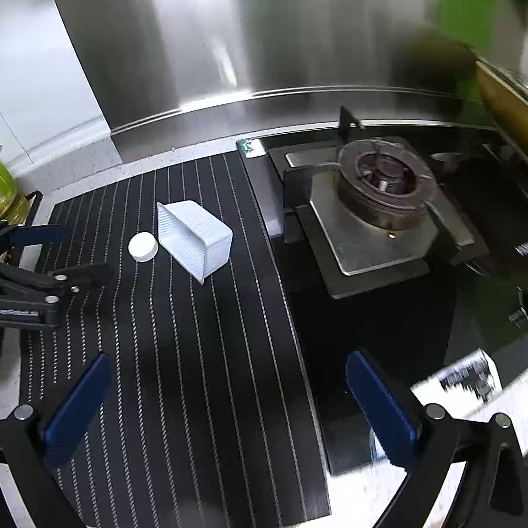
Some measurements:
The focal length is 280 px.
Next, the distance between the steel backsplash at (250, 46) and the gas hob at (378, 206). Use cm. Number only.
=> 27.6
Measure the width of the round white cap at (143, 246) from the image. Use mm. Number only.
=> 33
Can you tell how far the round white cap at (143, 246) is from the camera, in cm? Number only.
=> 29.3
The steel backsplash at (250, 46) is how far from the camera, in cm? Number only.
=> 29.1
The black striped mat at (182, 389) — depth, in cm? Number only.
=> 22.3
